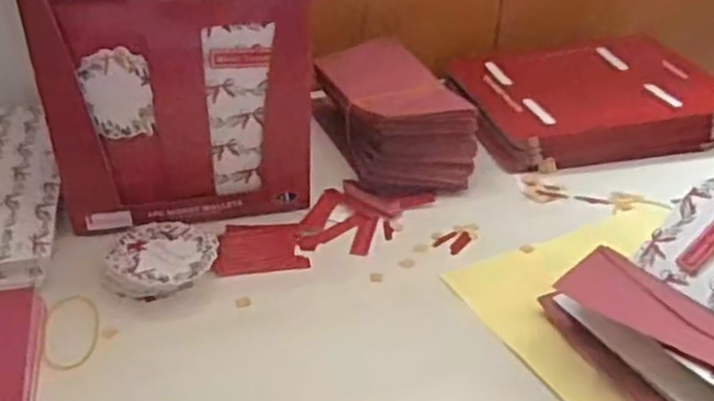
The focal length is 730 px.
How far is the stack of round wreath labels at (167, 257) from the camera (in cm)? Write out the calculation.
Endpoints: (102, 262), (215, 262)
Real span ~ 8.6 cm
Span in the image = 215 - 102 = 113 px
Distance = focal length * real span / span in the image = 730 * 8.6 / 113 = 55.6 cm
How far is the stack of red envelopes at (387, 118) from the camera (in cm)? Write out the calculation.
Endpoints: (317, 116), (475, 116)
Real span ~ 15.3 cm
Span in the image = 475 - 317 = 158 px
Distance = focal length * real span / span in the image = 730 * 15.3 / 158 = 70.7 cm
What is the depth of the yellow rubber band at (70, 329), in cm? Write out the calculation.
Endpoints: (70, 296), (70, 371)
Real span ~ 5.3 cm
Span in the image = 371 - 296 = 75 px
Distance = focal length * real span / span in the image = 730 * 5.3 / 75 = 51.6 cm
